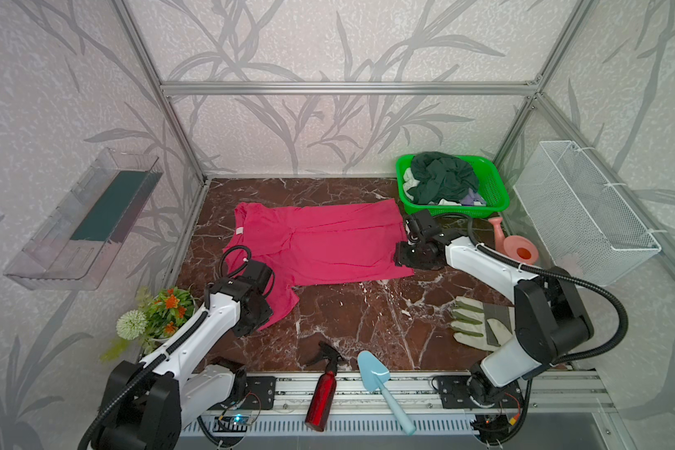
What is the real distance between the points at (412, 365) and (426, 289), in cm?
22.6
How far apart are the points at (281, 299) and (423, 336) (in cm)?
41.6
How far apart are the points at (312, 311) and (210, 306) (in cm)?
39.5
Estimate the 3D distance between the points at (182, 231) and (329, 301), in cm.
63.1
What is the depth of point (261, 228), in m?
1.070
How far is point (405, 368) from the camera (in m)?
0.791
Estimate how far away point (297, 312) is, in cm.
88.6
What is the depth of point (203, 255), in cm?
101.1
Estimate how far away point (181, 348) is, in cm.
46.3
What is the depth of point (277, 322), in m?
0.865
